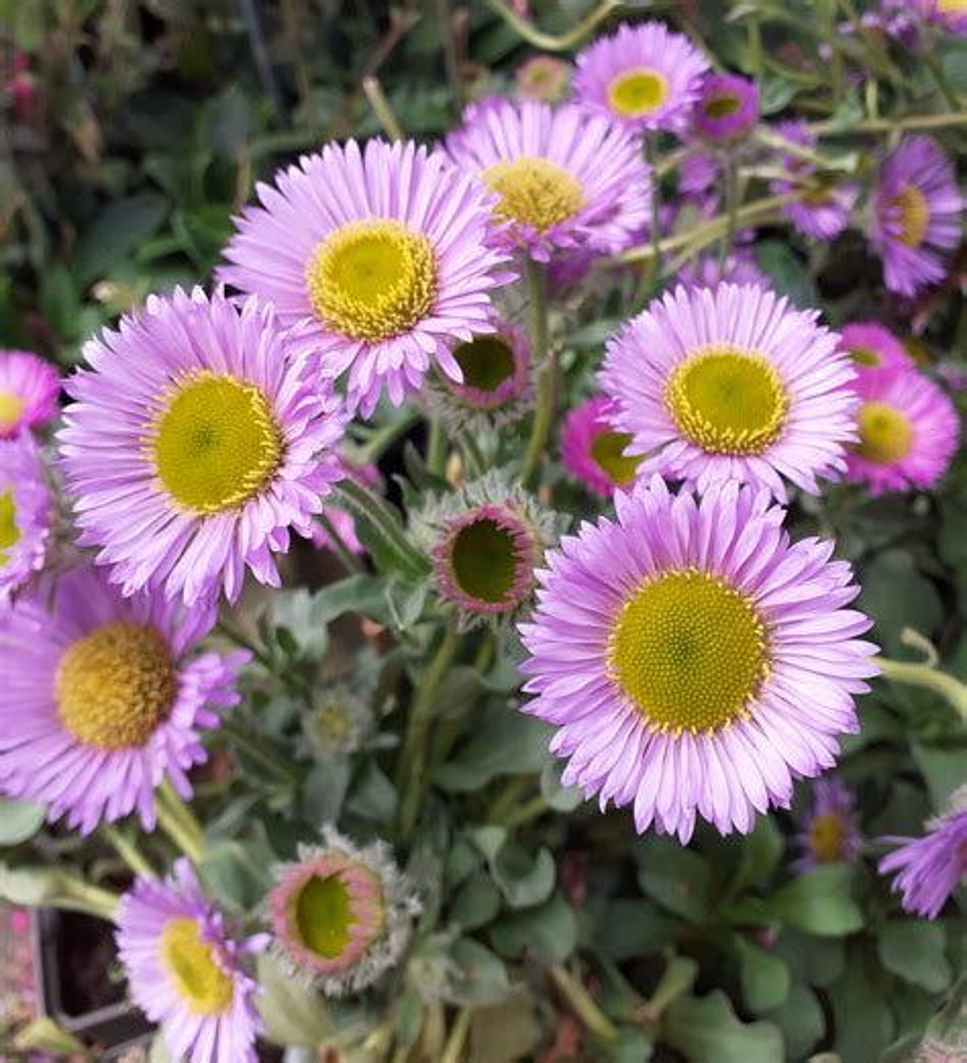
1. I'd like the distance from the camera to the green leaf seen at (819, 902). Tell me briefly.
Somewhere near 9.3 inches.
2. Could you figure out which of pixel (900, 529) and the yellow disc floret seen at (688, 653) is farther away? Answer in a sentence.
My answer is pixel (900, 529).
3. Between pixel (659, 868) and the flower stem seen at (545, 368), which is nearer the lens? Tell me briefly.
the flower stem seen at (545, 368)
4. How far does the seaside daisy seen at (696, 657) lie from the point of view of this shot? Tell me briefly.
Maybe 7.3 inches.
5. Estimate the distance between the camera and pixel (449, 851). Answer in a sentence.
The depth is 9.3 inches.
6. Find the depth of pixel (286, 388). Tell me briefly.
7.0 inches.
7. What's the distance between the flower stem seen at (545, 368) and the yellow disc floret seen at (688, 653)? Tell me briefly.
About 1.7 inches, straight-line.
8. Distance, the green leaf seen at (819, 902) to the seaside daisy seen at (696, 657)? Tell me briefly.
2.8 inches
